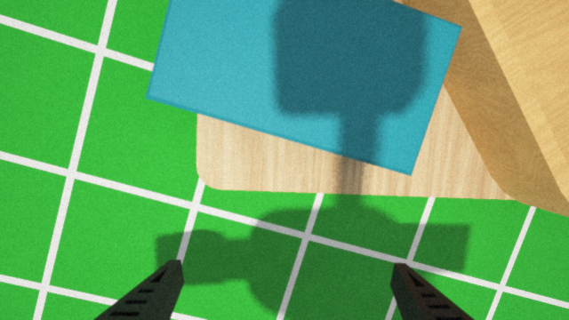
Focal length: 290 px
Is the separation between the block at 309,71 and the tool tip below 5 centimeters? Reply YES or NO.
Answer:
NO
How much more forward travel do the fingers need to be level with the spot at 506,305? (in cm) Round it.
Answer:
3 centimeters
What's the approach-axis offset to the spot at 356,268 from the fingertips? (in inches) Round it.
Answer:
1 inch
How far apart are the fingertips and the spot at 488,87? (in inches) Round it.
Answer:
5 inches
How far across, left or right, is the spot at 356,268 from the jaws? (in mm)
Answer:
right 37 millimeters
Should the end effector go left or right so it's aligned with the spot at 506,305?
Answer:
right
